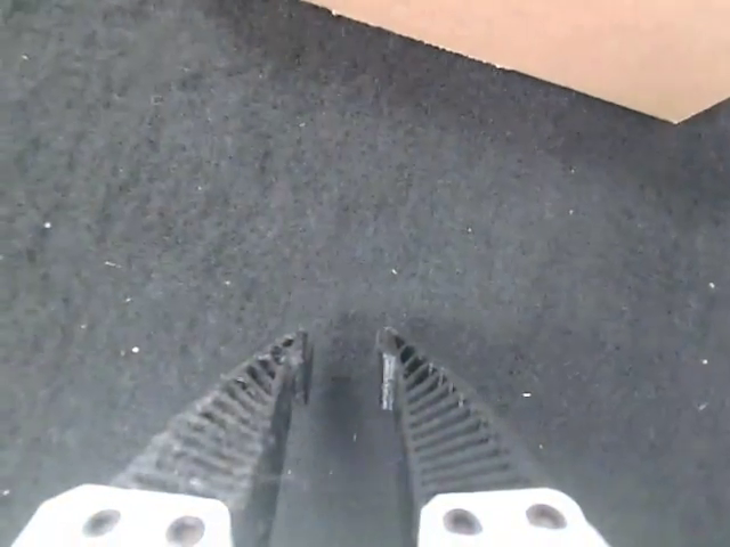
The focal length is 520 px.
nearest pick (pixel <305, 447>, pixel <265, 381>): pixel <265, 381>
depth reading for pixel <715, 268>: 5.7 inches
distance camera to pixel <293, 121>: 5.6 inches
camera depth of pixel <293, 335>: 5.0 inches
